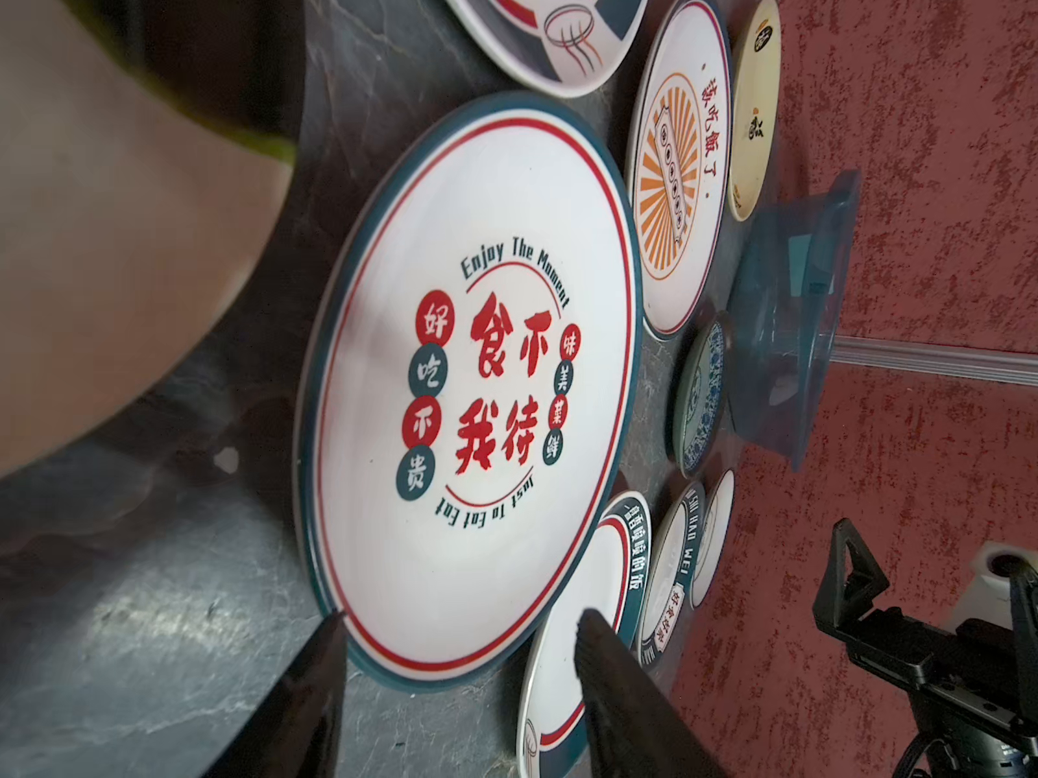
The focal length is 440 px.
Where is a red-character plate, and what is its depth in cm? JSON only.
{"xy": [477, 322], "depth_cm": 16.2}
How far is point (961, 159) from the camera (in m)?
0.489
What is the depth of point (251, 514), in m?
0.116
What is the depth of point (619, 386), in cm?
23.9
